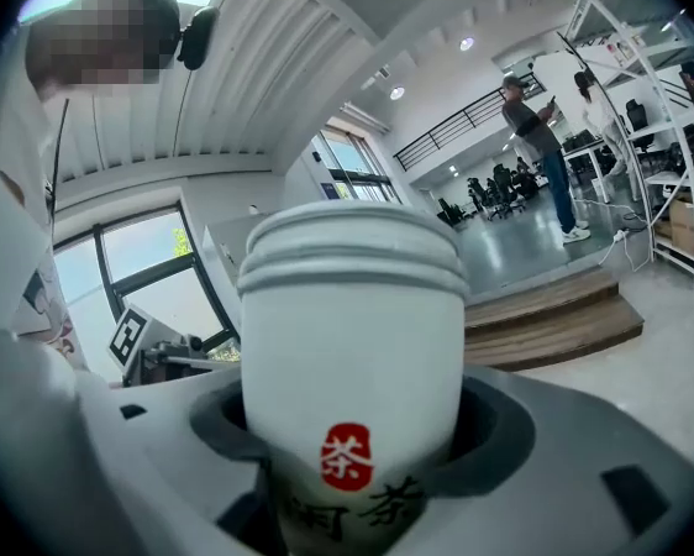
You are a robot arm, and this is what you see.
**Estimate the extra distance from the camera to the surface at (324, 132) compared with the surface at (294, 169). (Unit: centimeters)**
166 cm

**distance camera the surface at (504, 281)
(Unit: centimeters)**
143 cm

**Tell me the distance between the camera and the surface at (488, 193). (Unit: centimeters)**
384 cm

